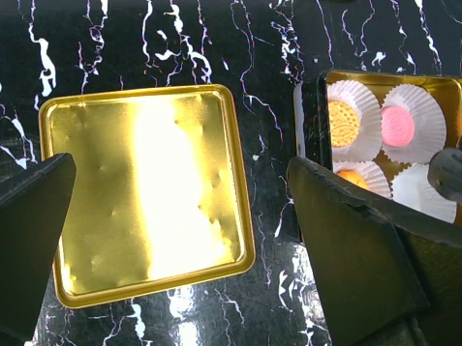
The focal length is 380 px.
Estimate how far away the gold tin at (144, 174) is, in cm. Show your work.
Actual size ≈ 17.9 cm
Opposite edges: (135, 90), (157, 291)
Size in pixels = √((157 − 135)² + (291 − 90)²) = 202 px
Depth = focal length × actual size / size in pixels = 380 × 17.9 / 202 = 33.7 cm
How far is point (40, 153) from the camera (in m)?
0.323
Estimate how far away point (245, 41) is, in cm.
38.4
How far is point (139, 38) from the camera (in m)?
0.358
